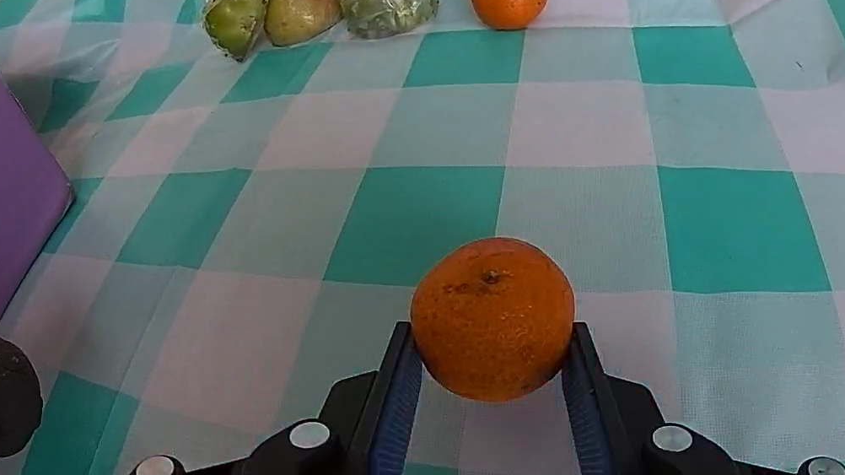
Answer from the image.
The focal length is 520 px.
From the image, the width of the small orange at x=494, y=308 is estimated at 0.036 meters.
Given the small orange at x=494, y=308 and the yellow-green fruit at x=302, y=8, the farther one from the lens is the yellow-green fruit.
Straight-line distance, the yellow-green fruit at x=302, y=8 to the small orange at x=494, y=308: 0.266 meters.
